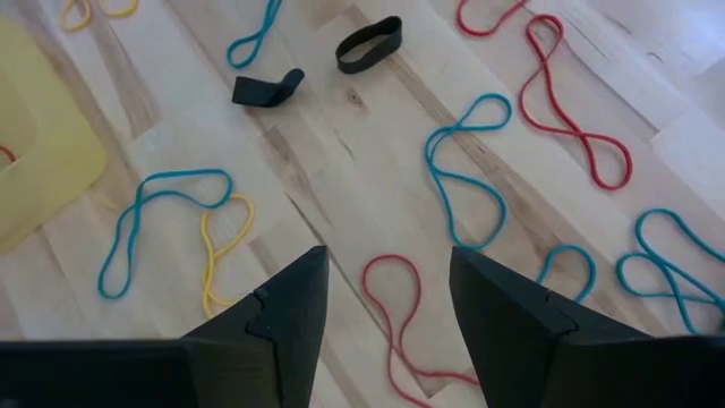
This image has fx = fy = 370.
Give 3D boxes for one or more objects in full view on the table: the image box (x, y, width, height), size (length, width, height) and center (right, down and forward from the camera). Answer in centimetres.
1. black rubber band: [335, 16, 67, 58]; [5.4, 2.4, 2.1]; [0.5, -11.8, 27.7] cm
2. black rubber band: [232, 68, 73, 40]; [5.5, 2.2, 2.0]; [-7.0, -8.5, 28.0] cm

